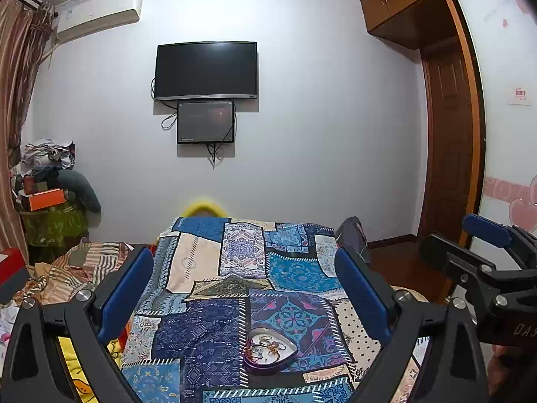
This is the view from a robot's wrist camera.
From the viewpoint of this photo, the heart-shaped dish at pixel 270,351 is 33.1 centimetres away.
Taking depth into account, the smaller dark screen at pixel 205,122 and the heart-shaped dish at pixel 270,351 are 140.5 centimetres apart.
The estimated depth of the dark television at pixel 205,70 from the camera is 143.0 centimetres.
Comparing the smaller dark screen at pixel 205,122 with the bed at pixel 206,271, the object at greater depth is the smaller dark screen.
